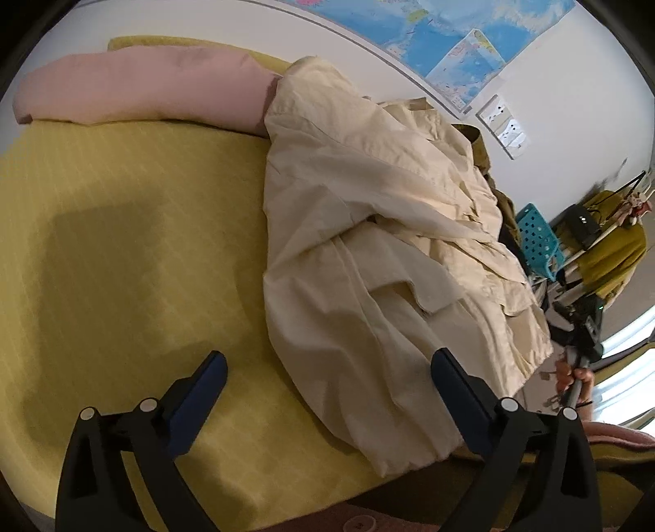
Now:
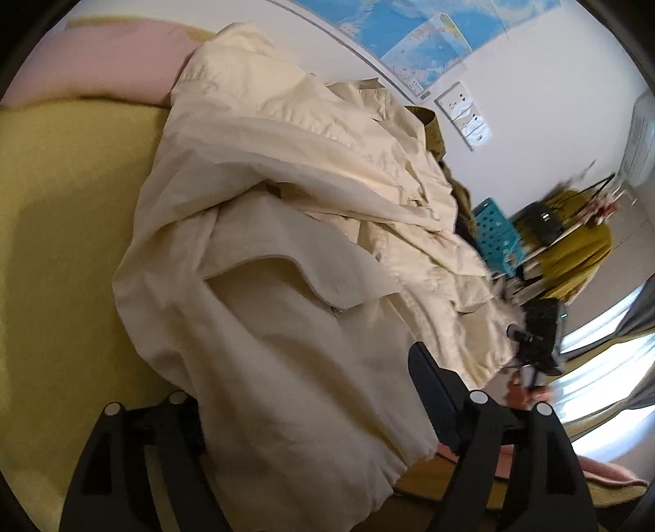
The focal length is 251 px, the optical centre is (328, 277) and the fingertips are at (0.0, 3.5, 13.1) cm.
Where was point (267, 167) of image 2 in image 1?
[380, 206]
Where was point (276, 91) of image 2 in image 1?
[355, 125]
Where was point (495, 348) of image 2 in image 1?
[536, 347]
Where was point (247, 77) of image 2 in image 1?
[331, 112]
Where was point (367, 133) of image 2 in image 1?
[429, 158]
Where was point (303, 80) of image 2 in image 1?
[375, 113]
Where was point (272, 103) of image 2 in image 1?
[353, 136]
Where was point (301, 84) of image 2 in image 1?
[374, 117]
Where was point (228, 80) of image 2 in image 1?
[316, 116]
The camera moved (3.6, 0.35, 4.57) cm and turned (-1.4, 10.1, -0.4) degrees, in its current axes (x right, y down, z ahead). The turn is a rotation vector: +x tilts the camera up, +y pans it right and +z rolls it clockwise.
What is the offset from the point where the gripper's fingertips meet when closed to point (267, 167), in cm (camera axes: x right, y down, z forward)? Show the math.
Same point in image 1: (380, 206)
Lens distortion: too large to triangulate
Depth by eye ≈ 11.5 cm
Right of the camera ≈ -3.0 cm
Down from the camera ≈ -5.5 cm
From the fingertips = (right, down, depth) - fingertips = (-3.0, -5.5, 11.5) - (0.0, 3.5, 13.1) = (-3.0, -9.0, -1.6) cm
Between the fingers? no
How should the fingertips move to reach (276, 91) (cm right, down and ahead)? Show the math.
Same point in image 1: (355, 125)
Lens distortion: too large to triangulate
Depth by eye ≈ 17.6 cm
Right of the camera ≈ -4.6 cm
Down from the camera ≈ -16.8 cm
From the fingertips = (right, down, depth) - fingertips = (-4.6, -16.8, 17.6) - (0.0, 3.5, 13.1) = (-4.6, -20.3, 4.5) cm
Between the fingers? no
